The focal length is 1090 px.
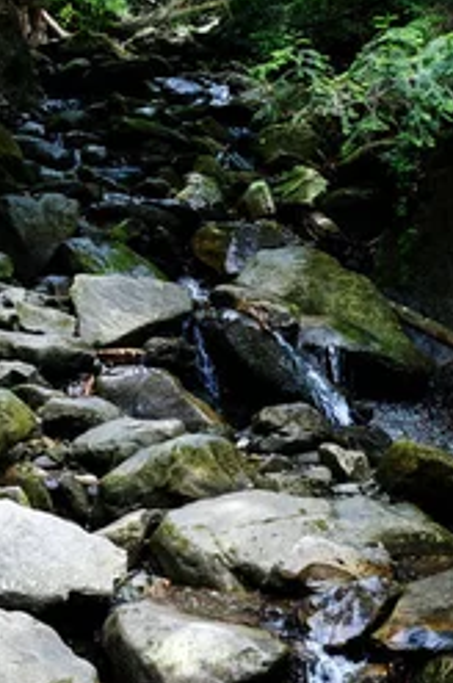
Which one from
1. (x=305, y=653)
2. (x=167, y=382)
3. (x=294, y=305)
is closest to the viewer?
(x=305, y=653)

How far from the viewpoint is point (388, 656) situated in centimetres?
694

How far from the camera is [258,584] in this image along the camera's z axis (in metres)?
7.58

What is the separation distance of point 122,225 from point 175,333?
2.91 m

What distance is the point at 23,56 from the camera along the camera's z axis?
18.4 m

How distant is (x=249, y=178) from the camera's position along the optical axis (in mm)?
16344

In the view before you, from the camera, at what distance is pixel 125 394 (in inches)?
406

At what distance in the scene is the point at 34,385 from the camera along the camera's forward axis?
32.0 feet

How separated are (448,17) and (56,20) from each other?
1255 centimetres

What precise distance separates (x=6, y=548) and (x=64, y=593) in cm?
47

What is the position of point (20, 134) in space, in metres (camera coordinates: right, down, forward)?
(-3.25, -3.27, 17.20)

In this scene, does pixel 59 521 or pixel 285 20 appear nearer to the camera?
pixel 59 521

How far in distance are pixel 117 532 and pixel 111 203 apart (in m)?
8.21

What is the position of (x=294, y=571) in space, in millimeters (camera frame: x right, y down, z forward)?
(468, 1595, 7594)

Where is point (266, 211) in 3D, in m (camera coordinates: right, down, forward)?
(0.55, -1.80, 15.23)

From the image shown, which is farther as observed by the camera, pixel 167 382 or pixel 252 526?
pixel 167 382

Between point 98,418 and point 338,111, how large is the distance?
3.36 meters

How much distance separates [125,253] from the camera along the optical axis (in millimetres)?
13715

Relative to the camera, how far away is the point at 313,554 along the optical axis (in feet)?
25.5

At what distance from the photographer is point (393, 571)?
7909 millimetres

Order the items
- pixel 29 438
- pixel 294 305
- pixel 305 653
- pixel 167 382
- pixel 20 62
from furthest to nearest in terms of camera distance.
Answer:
pixel 20 62 → pixel 294 305 → pixel 167 382 → pixel 29 438 → pixel 305 653

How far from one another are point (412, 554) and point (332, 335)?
4247 mm

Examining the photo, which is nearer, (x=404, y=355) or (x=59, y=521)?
(x=59, y=521)
